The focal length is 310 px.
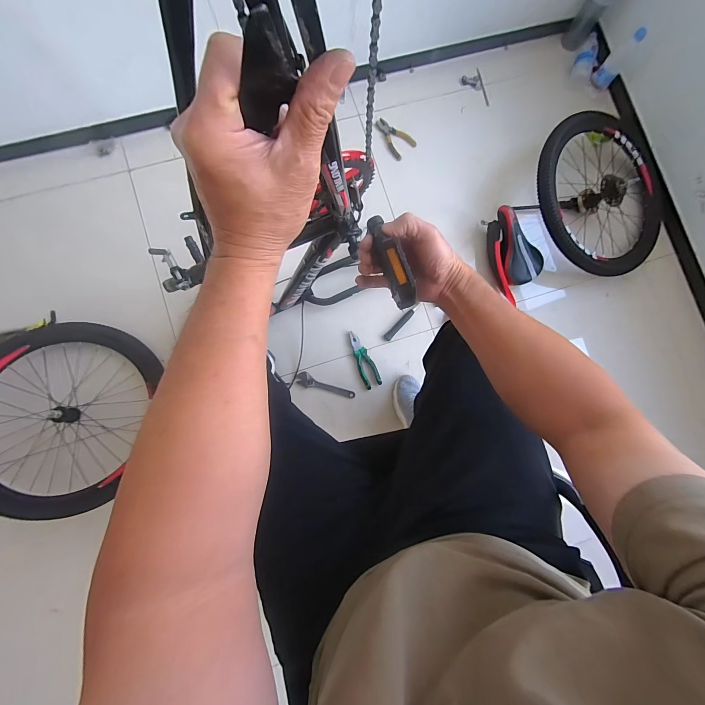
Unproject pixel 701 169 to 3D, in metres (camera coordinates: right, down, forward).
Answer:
(1.061, -0.555, 0.956)

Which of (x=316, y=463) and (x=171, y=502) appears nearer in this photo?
(x=171, y=502)

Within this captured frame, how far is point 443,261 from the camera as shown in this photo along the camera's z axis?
0.386 metres

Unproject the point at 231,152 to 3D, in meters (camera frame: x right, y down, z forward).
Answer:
(-0.068, -0.112, 0.177)

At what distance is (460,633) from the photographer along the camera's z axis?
25.2 centimetres

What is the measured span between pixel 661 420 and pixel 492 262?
0.894 meters

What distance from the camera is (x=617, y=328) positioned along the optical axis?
116.0 cm

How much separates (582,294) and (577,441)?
1142mm

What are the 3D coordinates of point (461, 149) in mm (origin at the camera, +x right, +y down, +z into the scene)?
(381, -707, 1097)

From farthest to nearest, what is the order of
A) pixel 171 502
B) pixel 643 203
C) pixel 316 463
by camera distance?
pixel 643 203 > pixel 316 463 > pixel 171 502

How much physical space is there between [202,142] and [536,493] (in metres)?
0.473

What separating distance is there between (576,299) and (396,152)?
34.50 inches

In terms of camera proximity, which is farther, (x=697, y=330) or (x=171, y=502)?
(x=697, y=330)

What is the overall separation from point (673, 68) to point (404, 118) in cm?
77.6

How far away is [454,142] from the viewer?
109.8 centimetres

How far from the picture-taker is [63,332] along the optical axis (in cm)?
90.7

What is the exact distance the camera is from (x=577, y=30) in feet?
3.490

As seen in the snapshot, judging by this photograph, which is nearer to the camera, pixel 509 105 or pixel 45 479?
pixel 45 479

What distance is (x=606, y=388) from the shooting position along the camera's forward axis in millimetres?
306

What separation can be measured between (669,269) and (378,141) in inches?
42.30

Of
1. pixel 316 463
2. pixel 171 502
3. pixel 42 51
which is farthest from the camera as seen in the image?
pixel 42 51

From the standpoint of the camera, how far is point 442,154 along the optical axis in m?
1.098

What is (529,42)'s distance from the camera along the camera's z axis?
3.604ft
